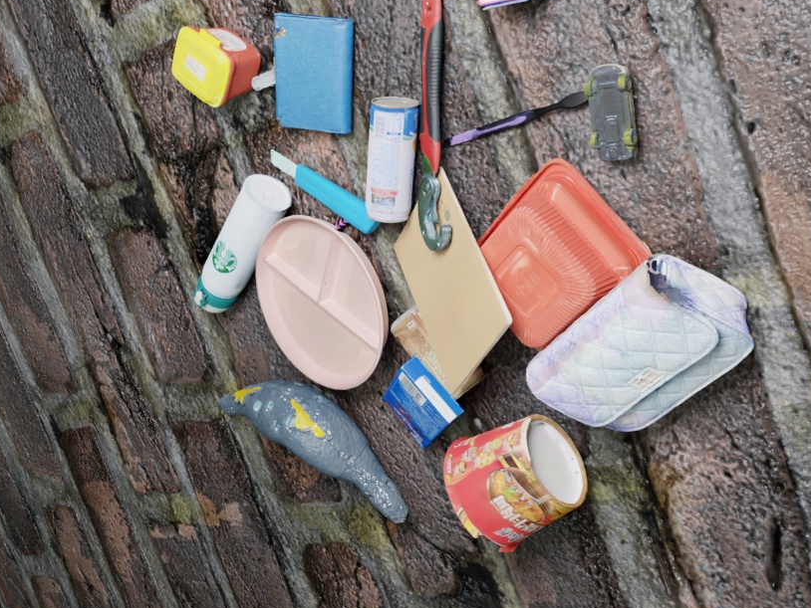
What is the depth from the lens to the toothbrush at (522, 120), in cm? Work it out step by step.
Edge pixels: (443, 143), (586, 96)
Actual span parallel to the image plane ≈ 15.7 cm
Span in the image = √((586 − 443)² + (143 − 96)²) = 151 px
Focal length ≈ 910 px
Distance from the camera = focal length × actual span / span in the image = 910 × 15.7 / 151 = 94.6 cm
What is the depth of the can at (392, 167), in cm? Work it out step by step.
Edge pixels: (395, 96), (386, 223)
Actual span parallel to the image plane ≈ 14.4 cm
Span in the image = √((395 − 386)² + (223 − 96)²) = 127 px
Distance from the camera = focal length × actual span / span in the image = 910 × 14.4 / 127 = 103.2 cm
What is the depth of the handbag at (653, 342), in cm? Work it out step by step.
Edge pixels: (570, 417), (726, 282)
Actual span parallel to the image plane ≈ 19.8 cm
Span in the image = √((726 − 570)² + (417 − 282)²) = 206 px
Distance from the camera = focal length × actual span / span in the image = 910 × 19.8 / 206 = 87.5 cm
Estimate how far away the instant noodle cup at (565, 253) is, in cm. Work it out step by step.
Edge pixels: (511, 329), (630, 227)
Actual span parallel to the image plane ≈ 16.2 cm
Span in the image = √((630 − 511)² + (329 − 227)²) = 157 px
Distance from the camera = focal length × actual span / span in the image = 910 × 16.2 / 157 = 93.9 cm
